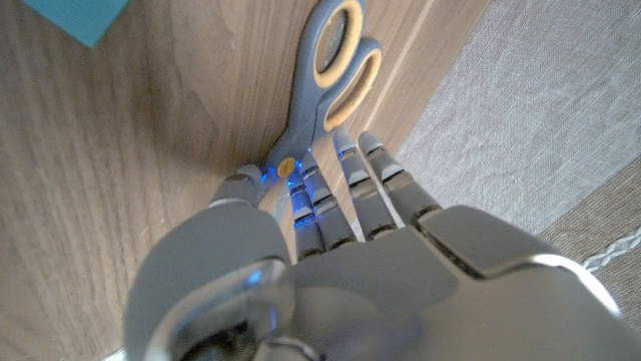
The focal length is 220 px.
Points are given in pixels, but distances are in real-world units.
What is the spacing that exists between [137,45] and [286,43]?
5.4 cm

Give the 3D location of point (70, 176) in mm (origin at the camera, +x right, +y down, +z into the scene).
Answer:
(-84, -3, 77)

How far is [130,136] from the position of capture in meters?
0.081

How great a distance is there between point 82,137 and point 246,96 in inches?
2.26

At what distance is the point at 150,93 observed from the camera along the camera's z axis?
77mm

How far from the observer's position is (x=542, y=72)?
0.923 ft

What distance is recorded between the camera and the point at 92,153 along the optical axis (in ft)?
0.252

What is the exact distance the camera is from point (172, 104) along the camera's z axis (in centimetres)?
8.3

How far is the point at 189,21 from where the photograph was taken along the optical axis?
0.236 feet

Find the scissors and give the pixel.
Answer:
[326, 85]

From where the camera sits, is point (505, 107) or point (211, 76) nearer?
point (211, 76)

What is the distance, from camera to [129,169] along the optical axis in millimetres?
87

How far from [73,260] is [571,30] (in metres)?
0.477

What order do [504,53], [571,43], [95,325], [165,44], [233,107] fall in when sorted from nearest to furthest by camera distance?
[165,44]
[233,107]
[95,325]
[571,43]
[504,53]

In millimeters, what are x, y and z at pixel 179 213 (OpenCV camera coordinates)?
(-69, 13, 113)

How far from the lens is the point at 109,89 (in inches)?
2.75

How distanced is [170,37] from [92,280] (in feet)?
0.351

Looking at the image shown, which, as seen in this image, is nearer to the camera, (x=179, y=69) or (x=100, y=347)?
(x=179, y=69)
